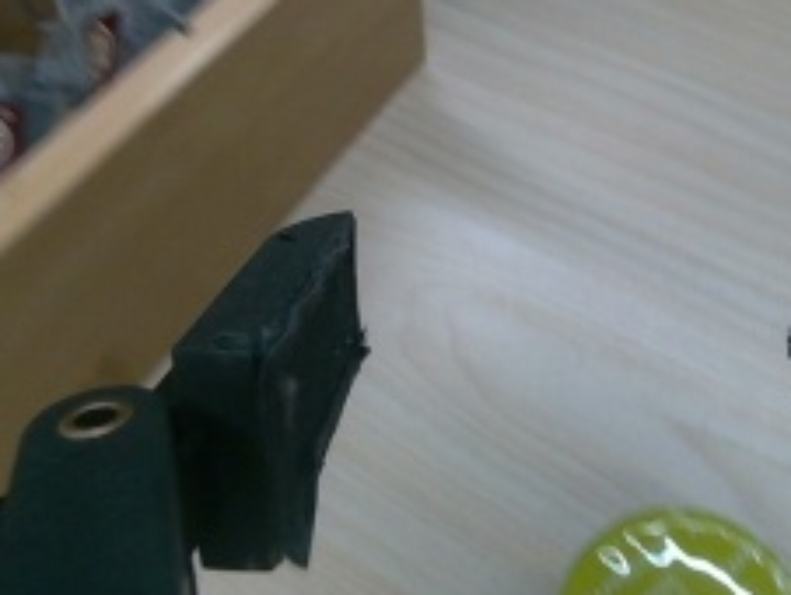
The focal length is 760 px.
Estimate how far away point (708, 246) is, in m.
0.237
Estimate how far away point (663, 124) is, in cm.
26.3
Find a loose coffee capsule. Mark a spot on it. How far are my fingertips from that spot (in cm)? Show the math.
Where the fingertips would meet: at (569, 271), depth: about 11.2 cm
Loose coffee capsule: at (680, 575), depth: about 15.0 cm
Ahead = object depth - fingertip depth = 15.0 - 11.2 = 3.8 cm
Right of the fingertips: about 2.5 cm
Down from the fingertips: about 6.4 cm
Total distance = sqrt(ahead^2 + right^2 + down^2) = sqrt(3.8^2 + 2.5^2 + 6.4^2) = 7.9 cm
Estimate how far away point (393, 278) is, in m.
0.225
